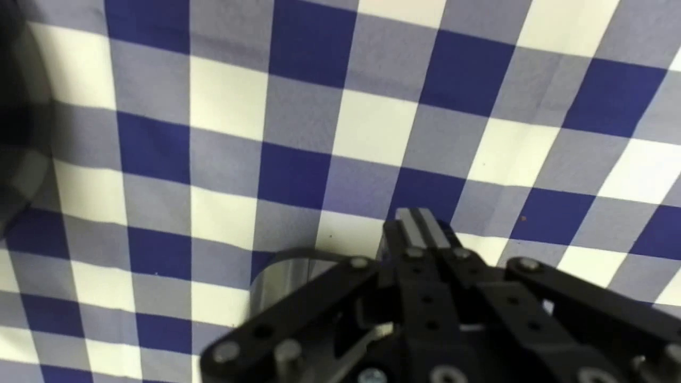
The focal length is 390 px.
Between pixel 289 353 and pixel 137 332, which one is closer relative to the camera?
pixel 289 353

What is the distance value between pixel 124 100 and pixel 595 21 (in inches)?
10.37

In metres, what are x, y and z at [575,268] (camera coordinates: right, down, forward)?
(0.169, 0.055, 0.283)

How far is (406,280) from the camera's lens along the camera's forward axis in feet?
0.355

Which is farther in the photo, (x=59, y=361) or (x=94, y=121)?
(x=59, y=361)

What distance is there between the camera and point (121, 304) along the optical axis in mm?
306

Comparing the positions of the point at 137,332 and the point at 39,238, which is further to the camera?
the point at 137,332

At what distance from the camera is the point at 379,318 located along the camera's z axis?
12.4 cm

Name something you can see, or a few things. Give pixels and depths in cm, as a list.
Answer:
- toaster [274, 284]: 24.0 cm

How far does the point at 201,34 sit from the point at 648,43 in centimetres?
24.0

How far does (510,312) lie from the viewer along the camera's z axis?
0.093 meters

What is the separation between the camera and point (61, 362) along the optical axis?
1.110ft

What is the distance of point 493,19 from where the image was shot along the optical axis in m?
0.205

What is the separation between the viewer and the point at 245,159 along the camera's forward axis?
0.805 feet

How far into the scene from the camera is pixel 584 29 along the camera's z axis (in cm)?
20.6

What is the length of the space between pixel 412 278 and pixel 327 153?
141 millimetres

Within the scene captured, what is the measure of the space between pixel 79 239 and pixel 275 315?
0.247 meters

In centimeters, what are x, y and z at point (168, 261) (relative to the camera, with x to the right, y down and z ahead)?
(-12.7, 5.0, 28.5)
